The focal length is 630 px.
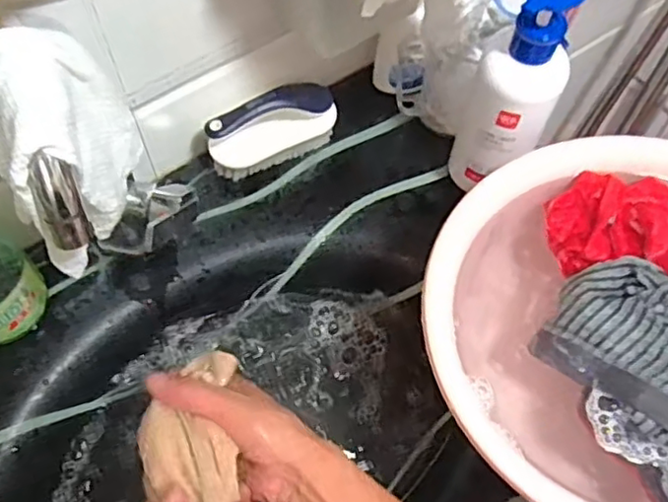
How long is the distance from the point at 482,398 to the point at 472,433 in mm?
30

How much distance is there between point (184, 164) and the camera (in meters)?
0.648

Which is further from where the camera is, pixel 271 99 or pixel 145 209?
pixel 271 99

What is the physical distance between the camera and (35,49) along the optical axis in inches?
13.79

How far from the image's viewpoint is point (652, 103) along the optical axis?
3.815 ft

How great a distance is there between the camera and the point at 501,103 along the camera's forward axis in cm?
53.9

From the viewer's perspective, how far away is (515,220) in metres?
0.533

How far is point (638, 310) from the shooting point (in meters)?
0.470

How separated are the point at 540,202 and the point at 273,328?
262 millimetres

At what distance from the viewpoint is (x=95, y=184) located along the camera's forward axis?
397 mm

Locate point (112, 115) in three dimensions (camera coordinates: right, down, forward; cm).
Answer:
(-14.7, -8.9, 42.3)

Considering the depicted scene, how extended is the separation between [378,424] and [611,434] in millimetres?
208

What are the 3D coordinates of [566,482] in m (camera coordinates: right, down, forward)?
(0.169, 0.169, 0.460)

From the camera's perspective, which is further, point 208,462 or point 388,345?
point 388,345

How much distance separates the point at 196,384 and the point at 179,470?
0.231ft

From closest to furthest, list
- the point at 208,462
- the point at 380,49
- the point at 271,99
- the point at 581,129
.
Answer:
the point at 208,462 → the point at 271,99 → the point at 380,49 → the point at 581,129

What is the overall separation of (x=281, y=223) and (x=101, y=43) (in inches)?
8.70

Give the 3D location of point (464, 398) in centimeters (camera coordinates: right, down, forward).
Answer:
(8.8, 10.1, 43.0)

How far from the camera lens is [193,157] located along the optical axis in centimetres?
63.7

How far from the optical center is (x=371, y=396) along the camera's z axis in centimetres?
58.8

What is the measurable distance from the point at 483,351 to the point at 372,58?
33.9 cm

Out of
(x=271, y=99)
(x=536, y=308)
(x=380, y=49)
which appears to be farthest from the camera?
(x=380, y=49)
